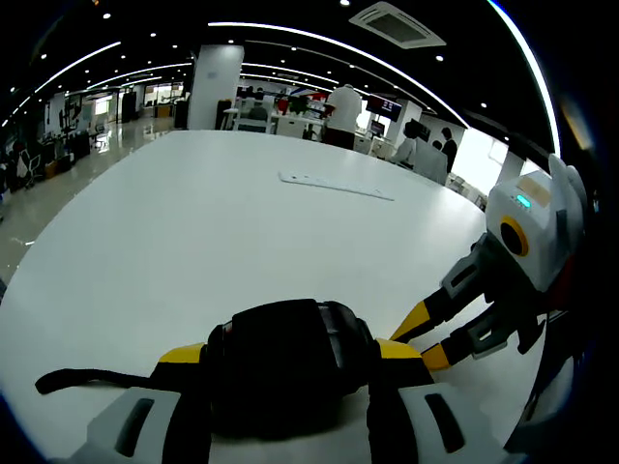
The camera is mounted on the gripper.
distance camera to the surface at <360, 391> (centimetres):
12.2
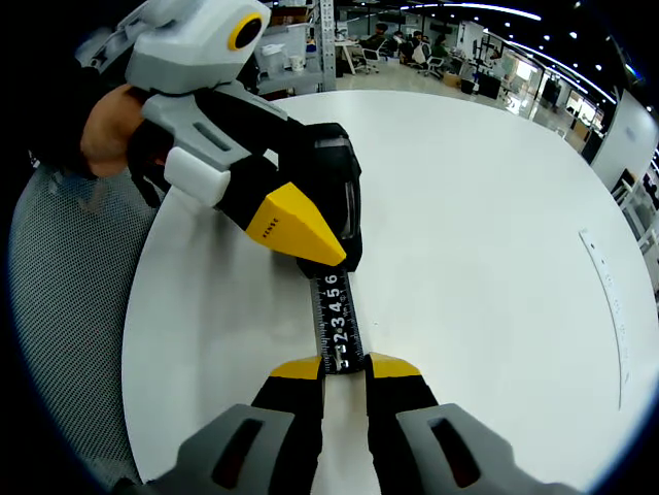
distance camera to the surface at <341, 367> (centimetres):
10.6
